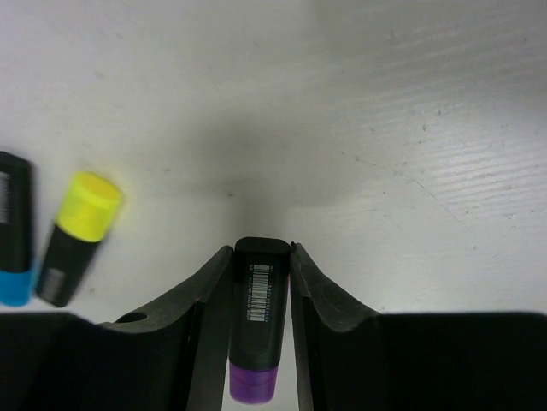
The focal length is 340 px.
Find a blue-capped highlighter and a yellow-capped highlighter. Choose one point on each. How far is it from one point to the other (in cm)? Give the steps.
Blue-capped highlighter: at (15, 170), depth: about 17.6 cm
Yellow-capped highlighter: at (91, 200), depth: about 17.2 cm
Offset in the image plane: about 4.6 cm
Depth offset = 17.6 - 17.2 = 0.4 cm
Total distance = sqrt(offset in the image plane^2 + depth offset^2) = sqrt(4.6^2 + 0.4^2) = 4.6 cm
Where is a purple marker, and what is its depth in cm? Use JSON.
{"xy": [261, 259], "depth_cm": 13.9}
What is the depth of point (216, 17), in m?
0.14
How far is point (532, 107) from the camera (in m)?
0.14
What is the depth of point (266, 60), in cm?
14.3
